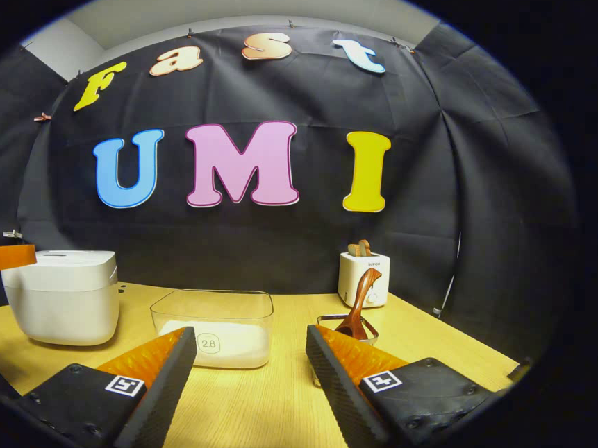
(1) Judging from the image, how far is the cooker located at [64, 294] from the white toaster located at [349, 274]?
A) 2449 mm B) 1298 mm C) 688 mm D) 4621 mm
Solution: C)
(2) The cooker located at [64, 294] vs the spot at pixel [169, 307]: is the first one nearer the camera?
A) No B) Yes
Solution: B)
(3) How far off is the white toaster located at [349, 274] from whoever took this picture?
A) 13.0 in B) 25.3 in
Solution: B)
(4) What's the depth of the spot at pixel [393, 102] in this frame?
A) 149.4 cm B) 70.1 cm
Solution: B)
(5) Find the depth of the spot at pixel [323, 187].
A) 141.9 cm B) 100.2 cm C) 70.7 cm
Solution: C)
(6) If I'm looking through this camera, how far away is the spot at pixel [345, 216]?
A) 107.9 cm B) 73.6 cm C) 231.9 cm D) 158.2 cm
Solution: B)
